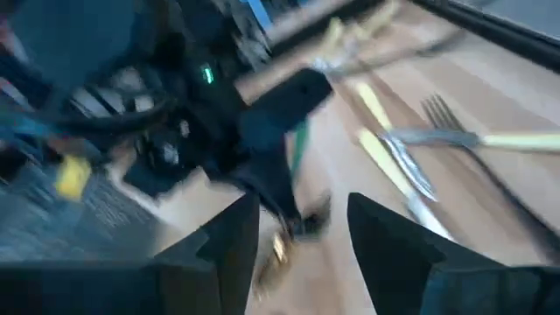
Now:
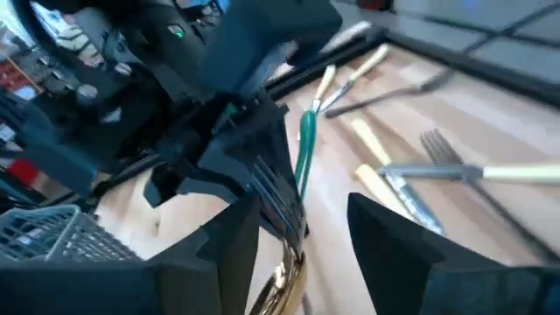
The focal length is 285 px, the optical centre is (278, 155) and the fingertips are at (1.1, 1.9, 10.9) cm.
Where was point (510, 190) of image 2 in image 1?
[505, 157]
